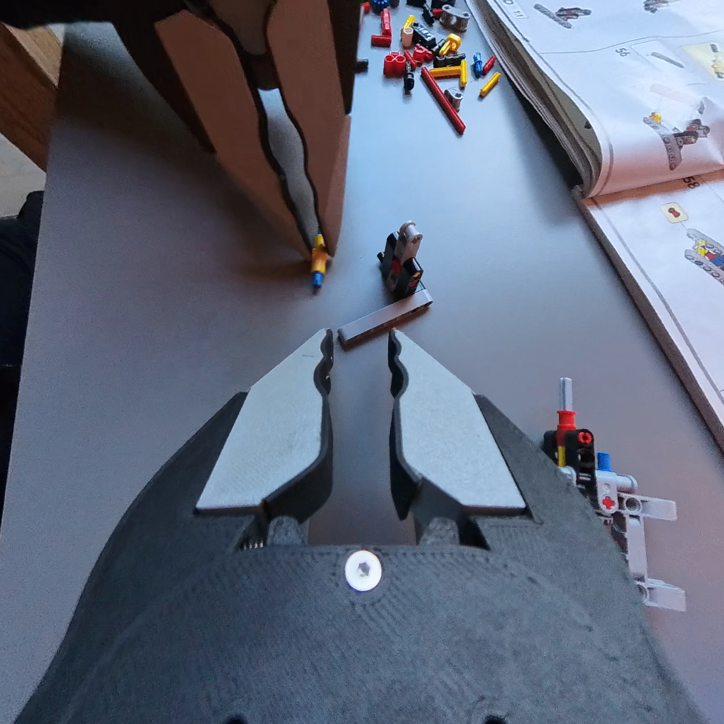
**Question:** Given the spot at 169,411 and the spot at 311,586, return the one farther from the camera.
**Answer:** The spot at 169,411

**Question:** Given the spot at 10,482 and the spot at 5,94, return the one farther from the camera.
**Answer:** The spot at 5,94

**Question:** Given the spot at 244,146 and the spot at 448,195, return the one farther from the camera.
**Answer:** The spot at 448,195

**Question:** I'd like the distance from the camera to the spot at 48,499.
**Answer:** 5.6 in

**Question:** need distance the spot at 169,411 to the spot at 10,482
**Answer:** 3.0 in

